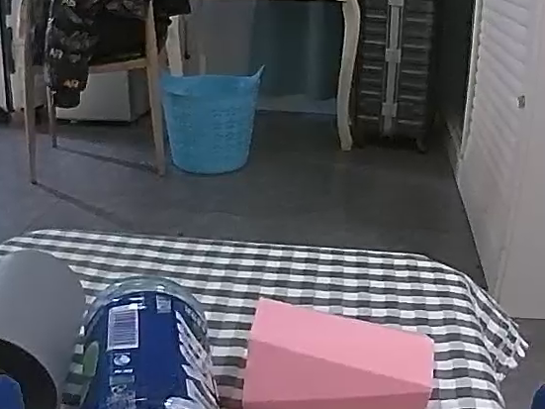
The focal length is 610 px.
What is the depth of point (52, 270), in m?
0.353
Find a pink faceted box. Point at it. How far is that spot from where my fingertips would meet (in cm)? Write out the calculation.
Where the fingertips would meet: pixel (282, 364), depth ≈ 12.9 cm
Pink faceted box: pixel (316, 366), depth ≈ 29.9 cm
Forward = object depth - fingertip depth = 29.9 - 12.9 = 17.0 cm
Right of the fingertips ≈ 1.8 cm
Down from the fingertips ≈ 4.9 cm
Straight-line distance = √(forward² + right² + down²) = √(17.0² + 1.8² + 4.9²) = 17.8 cm
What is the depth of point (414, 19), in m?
2.170
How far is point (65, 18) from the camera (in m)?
1.632
